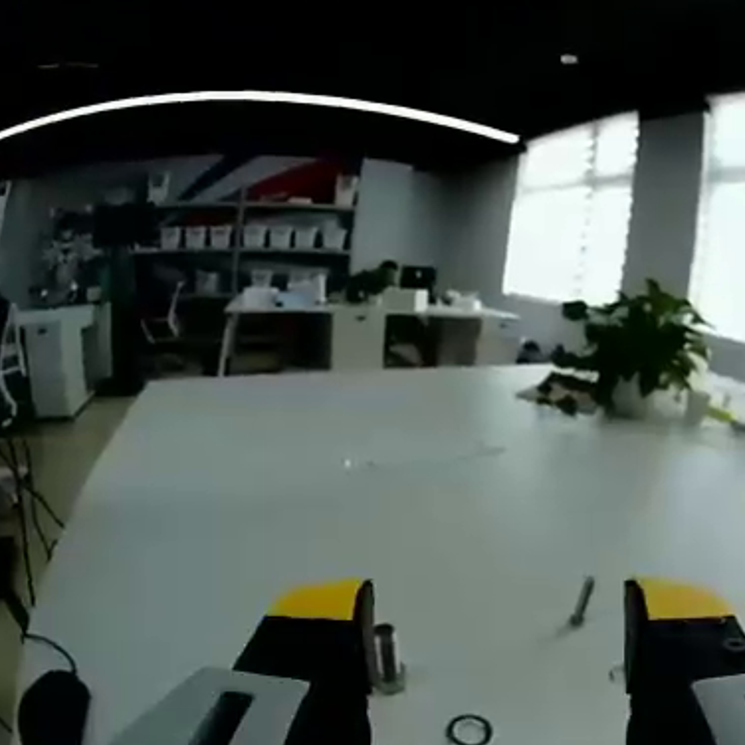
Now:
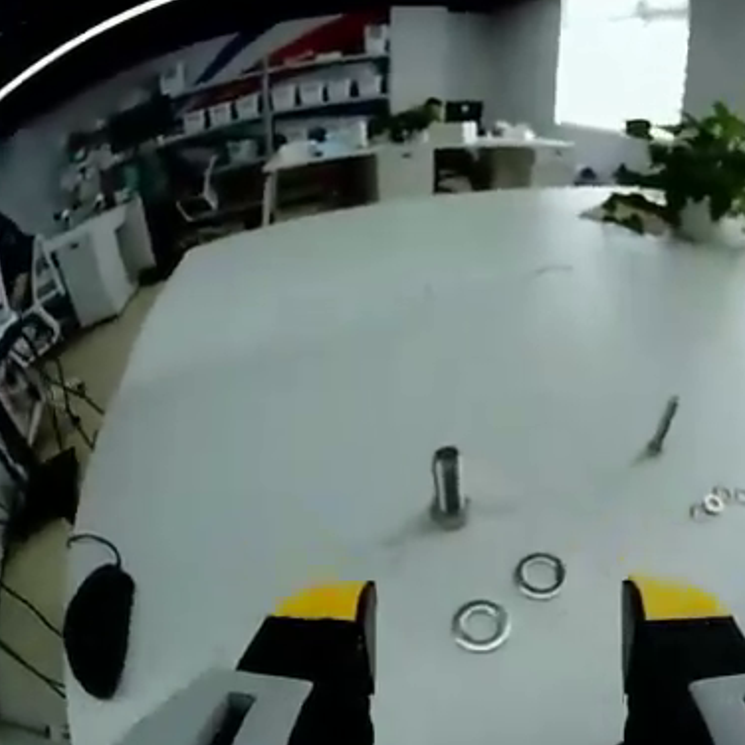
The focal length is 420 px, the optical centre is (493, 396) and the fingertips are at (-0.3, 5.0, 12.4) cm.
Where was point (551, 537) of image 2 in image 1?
[479, 701]
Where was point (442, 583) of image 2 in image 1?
[382, 737]
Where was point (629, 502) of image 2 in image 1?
[550, 669]
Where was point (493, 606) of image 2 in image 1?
out of view
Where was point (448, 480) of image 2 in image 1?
[385, 651]
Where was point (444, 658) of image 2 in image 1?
out of view
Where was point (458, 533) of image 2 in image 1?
[395, 697]
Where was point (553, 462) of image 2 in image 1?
[481, 637]
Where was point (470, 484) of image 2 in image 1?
[403, 653]
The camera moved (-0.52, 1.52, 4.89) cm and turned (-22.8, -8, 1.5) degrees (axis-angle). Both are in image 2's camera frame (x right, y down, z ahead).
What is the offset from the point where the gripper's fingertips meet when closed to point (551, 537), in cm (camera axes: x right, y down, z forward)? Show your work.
In image 1: (479, 701)
Lens distortion: too large to triangulate
Depth ≈ 28.7 cm
Right of the camera ≈ 4.2 cm
Down from the camera ≈ 10.1 cm
From the fingertips = (right, down, depth) - fingertips = (4.2, 10.1, 28.7) - (-0.3, 5.0, 12.4) = (4.5, 5.1, 16.3) cm
Between the fingers? no
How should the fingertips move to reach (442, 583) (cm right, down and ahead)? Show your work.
In image 1: (382, 737)
Lens distortion: too large to triangulate
Depth ≈ 25.7 cm
Right of the camera ≈ -3.4 cm
Down from the camera ≈ 12.3 cm
From the fingertips = (right, down, depth) - fingertips = (-3.4, 12.3, 25.7) - (-0.3, 5.0, 12.4) = (-3.1, 7.3, 13.3) cm
Between the fingers? no
